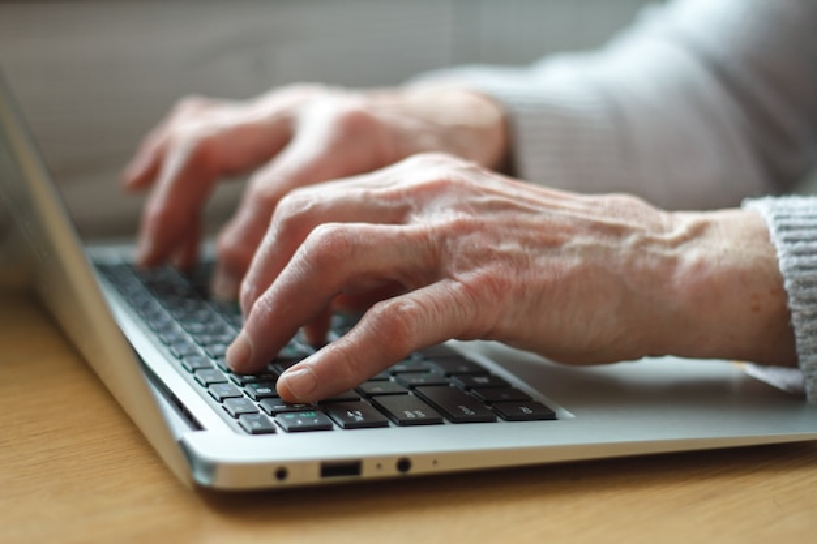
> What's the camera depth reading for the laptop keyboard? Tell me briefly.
Around 22.9 in.
